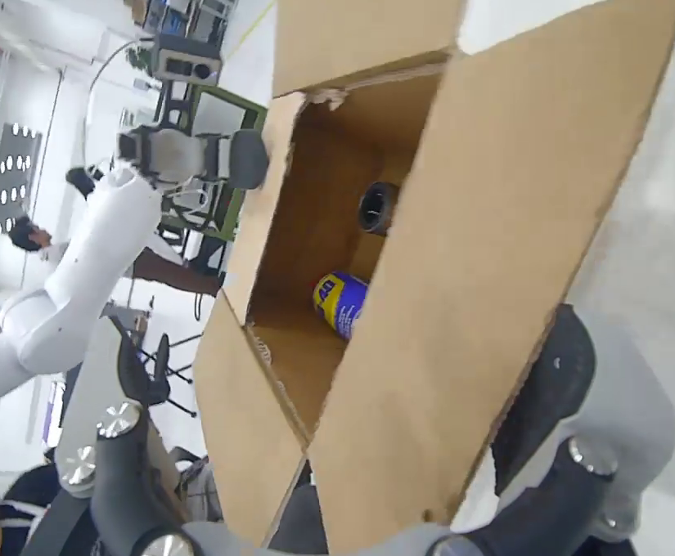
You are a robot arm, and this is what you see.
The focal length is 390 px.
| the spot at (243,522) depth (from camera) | 27 cm. |
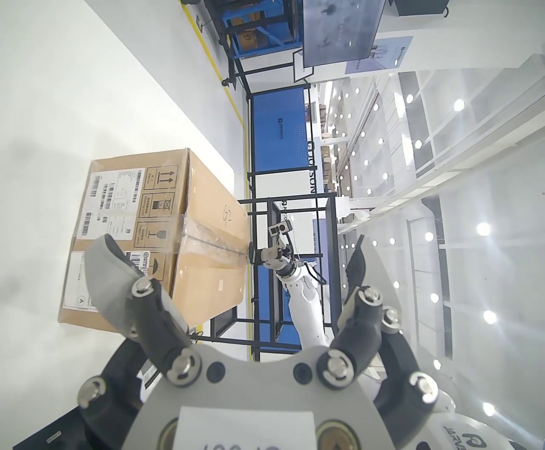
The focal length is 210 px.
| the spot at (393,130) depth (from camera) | 467 cm. |
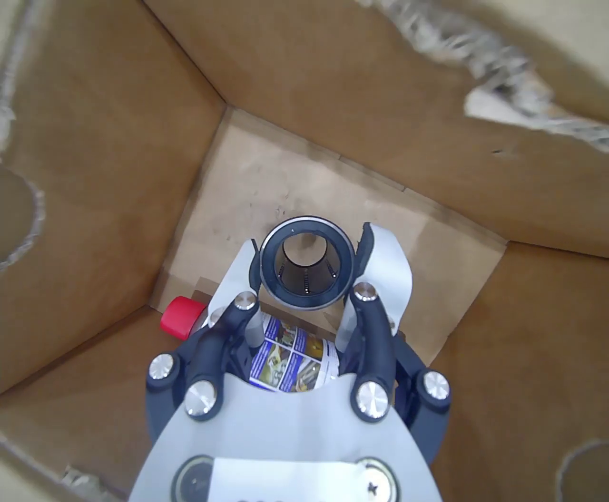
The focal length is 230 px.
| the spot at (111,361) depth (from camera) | 16 cm. |
